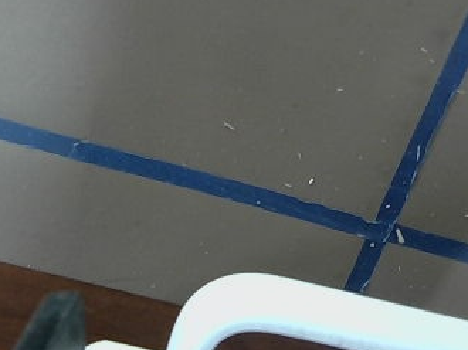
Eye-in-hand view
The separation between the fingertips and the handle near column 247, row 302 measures 0.4 inches.
